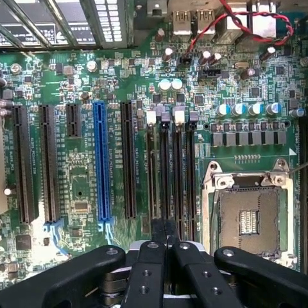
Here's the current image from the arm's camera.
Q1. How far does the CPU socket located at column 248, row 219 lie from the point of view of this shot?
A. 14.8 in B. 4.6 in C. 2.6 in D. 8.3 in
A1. D

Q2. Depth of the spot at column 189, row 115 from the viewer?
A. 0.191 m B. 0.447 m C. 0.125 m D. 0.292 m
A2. A

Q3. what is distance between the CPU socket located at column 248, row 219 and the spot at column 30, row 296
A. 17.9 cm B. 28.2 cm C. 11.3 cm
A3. A

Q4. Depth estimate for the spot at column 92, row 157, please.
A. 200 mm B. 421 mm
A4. A

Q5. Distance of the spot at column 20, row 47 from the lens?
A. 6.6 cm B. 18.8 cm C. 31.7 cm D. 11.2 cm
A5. B

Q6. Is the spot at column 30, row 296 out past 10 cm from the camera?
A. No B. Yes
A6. A

